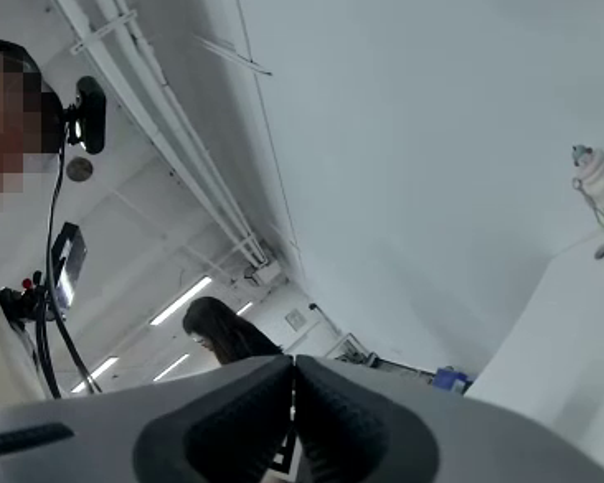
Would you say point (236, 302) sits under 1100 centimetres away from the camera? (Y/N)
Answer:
Y
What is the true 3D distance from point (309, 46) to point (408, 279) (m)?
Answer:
roughly 1.272 metres
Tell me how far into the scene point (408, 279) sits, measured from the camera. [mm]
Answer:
Roughly 1404 millimetres.
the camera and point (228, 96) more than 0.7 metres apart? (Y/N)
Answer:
Y
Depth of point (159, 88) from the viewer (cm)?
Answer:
I'd estimate 131.0 centimetres.
